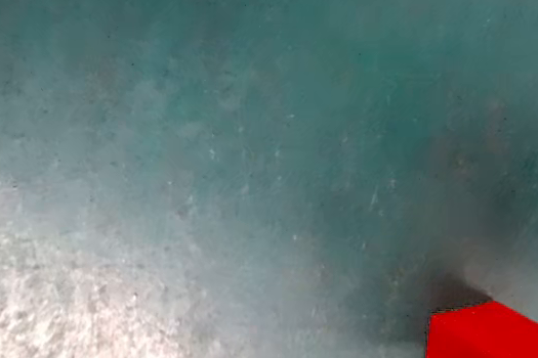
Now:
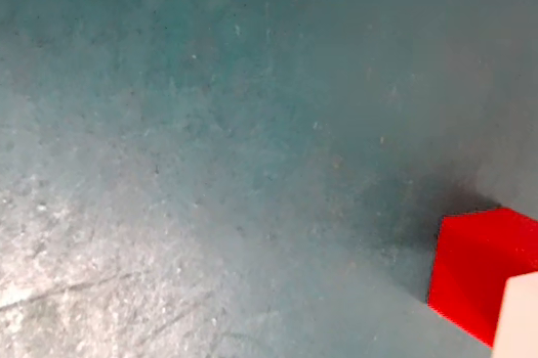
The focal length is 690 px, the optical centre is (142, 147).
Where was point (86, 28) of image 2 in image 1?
[60, 165]
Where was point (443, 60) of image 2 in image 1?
[423, 164]
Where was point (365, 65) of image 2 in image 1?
[343, 176]
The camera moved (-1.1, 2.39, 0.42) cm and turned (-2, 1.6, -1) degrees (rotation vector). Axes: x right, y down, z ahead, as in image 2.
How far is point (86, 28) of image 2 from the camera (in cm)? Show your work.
In image 1: (60, 165)
Lens distortion: small, but non-square pixels can throw off triangulation
Estimated depth ≈ 16.0 cm
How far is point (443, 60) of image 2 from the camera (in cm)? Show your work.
In image 1: (423, 164)
Lens distortion: small, but non-square pixels can throw off triangulation
Estimated depth ≈ 20.9 cm
